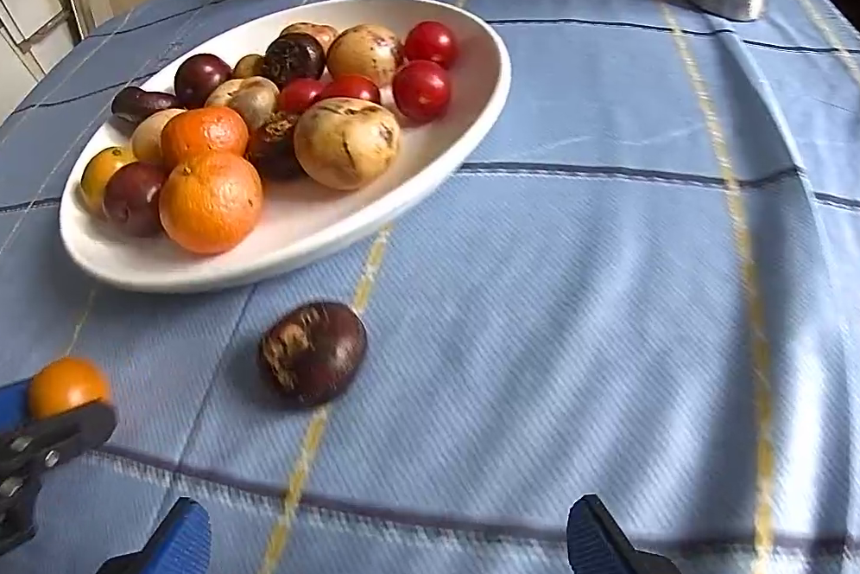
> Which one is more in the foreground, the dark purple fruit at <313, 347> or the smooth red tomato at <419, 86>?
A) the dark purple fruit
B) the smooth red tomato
A
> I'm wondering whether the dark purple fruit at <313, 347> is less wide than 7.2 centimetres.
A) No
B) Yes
B
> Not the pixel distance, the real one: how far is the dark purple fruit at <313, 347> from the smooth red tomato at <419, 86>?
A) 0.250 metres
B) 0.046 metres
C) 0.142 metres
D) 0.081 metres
C
